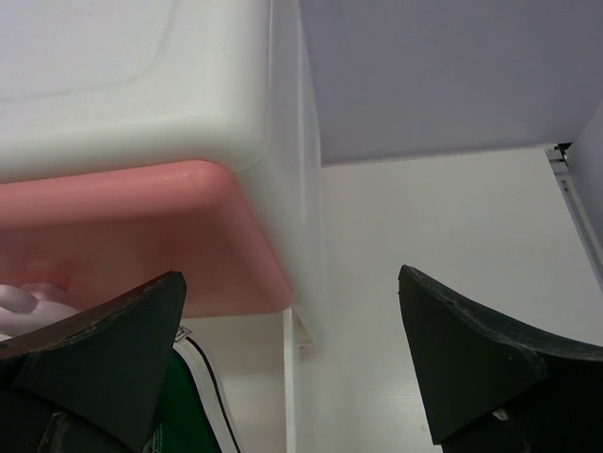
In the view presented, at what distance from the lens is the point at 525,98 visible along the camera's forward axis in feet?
1.927

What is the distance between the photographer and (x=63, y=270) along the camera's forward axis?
217mm

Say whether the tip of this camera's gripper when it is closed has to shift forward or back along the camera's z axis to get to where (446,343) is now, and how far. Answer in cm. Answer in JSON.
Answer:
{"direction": "back", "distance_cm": 5.0}

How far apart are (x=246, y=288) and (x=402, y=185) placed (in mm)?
489

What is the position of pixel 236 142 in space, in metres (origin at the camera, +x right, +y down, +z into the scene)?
(-0.028, -0.037, 0.160)

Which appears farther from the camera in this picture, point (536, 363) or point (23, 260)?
point (23, 260)

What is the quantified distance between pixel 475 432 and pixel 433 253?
549mm

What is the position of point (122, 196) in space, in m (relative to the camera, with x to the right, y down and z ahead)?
(-0.080, -0.014, 0.164)

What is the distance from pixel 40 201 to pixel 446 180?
627mm

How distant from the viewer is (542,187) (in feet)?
2.068

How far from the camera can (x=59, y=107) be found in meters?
0.169

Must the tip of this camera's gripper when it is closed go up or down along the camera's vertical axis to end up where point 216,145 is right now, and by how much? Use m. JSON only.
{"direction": "up", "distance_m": 0.054}

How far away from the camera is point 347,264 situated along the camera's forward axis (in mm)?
621

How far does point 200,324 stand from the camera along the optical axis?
55.5 centimetres

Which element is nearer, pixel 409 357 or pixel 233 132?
pixel 233 132

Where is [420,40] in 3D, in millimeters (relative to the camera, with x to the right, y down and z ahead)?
(159, -255, 499)

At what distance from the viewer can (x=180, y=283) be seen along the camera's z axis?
144mm

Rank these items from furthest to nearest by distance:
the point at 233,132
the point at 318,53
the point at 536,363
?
the point at 318,53 > the point at 233,132 > the point at 536,363

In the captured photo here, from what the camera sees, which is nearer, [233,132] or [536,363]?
[536,363]

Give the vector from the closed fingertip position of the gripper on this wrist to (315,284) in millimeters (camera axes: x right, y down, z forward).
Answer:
(16, 33, 204)

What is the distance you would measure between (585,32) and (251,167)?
56.4cm

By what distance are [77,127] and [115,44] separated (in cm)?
5.7

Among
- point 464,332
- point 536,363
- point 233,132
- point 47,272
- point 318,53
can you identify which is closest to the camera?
point 536,363

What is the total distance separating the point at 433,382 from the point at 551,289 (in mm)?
554

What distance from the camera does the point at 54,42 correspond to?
0.198 metres

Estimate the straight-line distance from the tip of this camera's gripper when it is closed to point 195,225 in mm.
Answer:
59

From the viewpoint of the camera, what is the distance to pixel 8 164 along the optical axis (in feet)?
0.539
